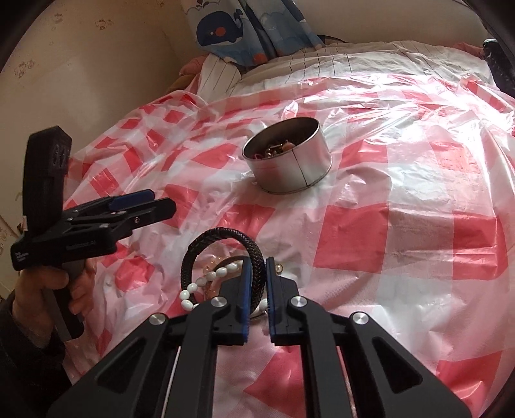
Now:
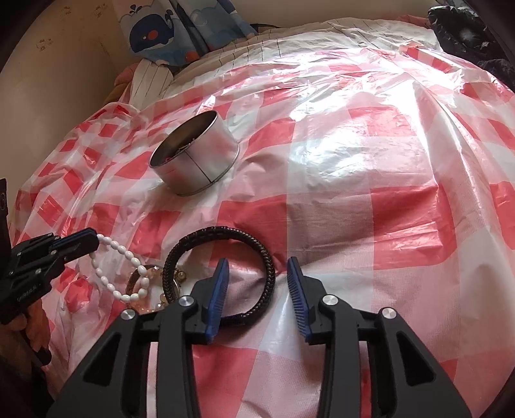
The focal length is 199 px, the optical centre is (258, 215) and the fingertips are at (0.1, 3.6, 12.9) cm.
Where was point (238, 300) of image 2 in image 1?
[339, 297]
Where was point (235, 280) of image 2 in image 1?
[337, 278]
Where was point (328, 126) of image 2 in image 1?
[416, 154]
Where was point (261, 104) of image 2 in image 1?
[348, 119]
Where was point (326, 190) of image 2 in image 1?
[421, 206]
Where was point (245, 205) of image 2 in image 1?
[349, 211]
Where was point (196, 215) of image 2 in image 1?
[298, 214]
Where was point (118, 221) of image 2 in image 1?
[196, 207]
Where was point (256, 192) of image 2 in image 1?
[359, 200]
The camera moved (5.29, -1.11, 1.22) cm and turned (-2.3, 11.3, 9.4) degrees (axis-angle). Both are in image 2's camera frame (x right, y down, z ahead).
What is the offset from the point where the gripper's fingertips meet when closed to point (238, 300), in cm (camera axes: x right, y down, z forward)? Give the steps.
Match in image 1: (339, 297)
Lens distortion: too large to triangulate
Depth by eye ≈ 11.6 cm
Right of the camera ≈ -1.2 cm
Down from the camera ≈ 5.3 cm
From the fingertips = (right, down, depth) - fingertips = (-1.2, 5.3, 11.6) - (0.1, 3.6, 12.9) = (-1.3, 1.7, -1.3) cm
Would closing now pinch that exact spot? maybe
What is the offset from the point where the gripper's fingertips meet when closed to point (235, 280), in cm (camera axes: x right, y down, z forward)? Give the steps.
Match in image 1: (337, 278)
Lens distortion: too large to triangulate
Depth by eye ≈ 12.3 cm
Right of the camera ≈ -1.5 cm
Down from the camera ≈ 4.2 cm
From the fingertips = (right, down, depth) - fingertips = (-1.5, 4.2, 12.3) - (0.1, 3.6, 12.9) = (-1.6, 0.6, -0.6) cm
Would closing now pinch that exact spot? yes
